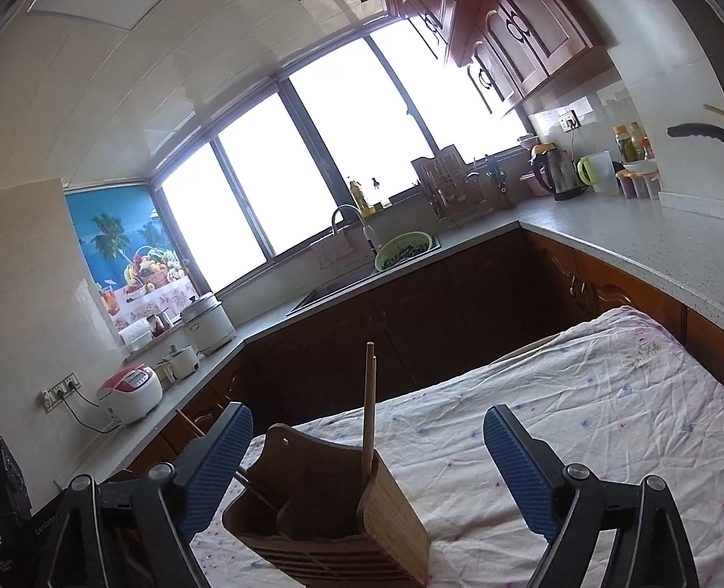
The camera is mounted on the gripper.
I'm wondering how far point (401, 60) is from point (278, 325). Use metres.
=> It's about 1.82 meters.
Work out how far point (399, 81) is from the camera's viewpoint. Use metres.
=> Somewhere near 1.69 meters.
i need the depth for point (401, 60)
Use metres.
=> 1.65 meters.
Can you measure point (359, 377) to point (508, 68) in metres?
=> It's about 1.58 meters.
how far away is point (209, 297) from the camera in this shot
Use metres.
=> About 1.70 meters.
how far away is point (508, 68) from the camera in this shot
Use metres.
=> The depth is 0.96 meters.
